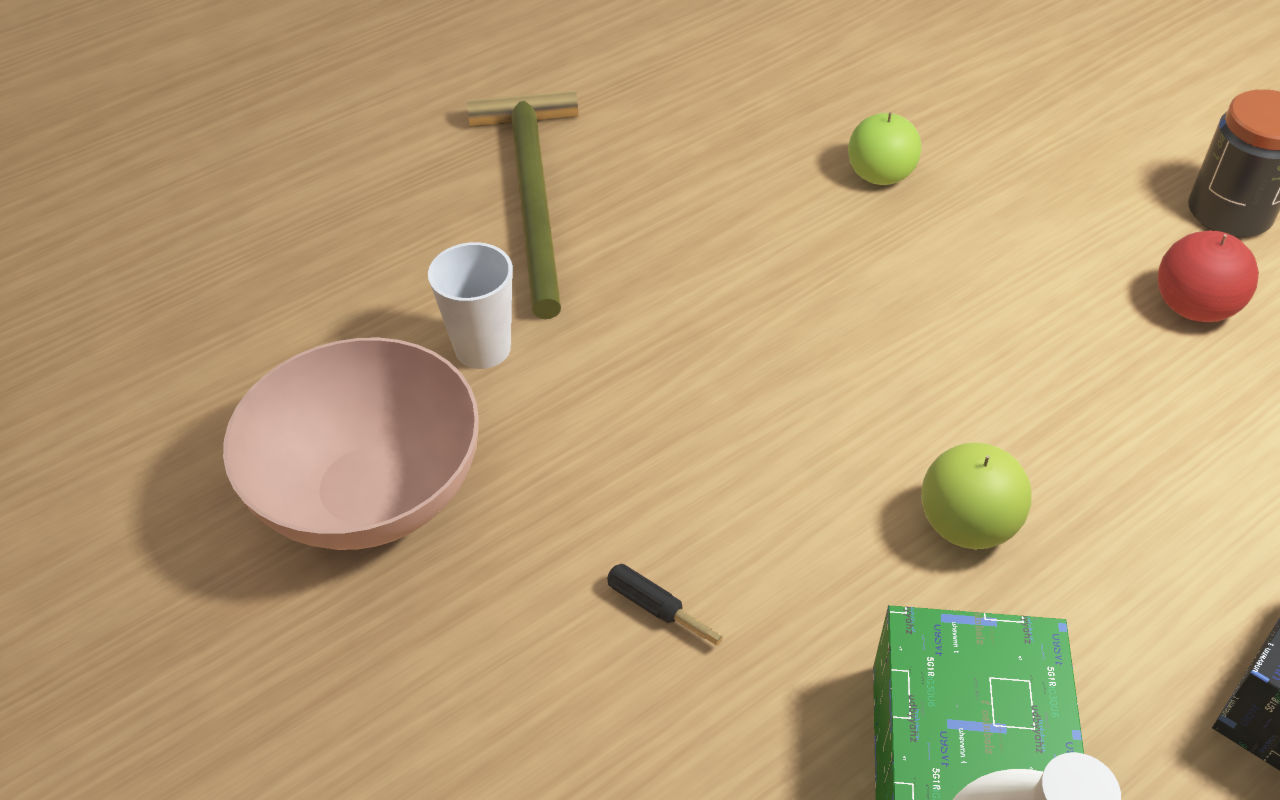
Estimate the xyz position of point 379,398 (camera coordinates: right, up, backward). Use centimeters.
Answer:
(-20.9, 0.1, -101.7)

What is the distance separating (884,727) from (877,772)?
0.130 feet

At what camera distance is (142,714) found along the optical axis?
0.866 meters

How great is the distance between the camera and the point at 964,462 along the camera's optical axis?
0.906 meters

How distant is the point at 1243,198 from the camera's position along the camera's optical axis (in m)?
1.119

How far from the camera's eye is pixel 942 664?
78.8 cm

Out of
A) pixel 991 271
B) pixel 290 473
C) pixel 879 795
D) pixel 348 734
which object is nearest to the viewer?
pixel 879 795

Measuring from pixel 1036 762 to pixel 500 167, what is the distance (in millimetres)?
761

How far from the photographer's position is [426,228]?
3.893 ft

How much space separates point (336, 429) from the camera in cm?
101.3

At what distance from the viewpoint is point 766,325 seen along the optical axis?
1.096 meters

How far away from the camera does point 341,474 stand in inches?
39.11

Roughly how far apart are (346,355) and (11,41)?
2.332 ft

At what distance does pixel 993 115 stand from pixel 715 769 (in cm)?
76.1

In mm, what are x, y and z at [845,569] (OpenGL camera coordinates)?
(151, -125, -932)

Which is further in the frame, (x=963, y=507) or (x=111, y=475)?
(x=111, y=475)

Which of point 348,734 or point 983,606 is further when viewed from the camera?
point 983,606
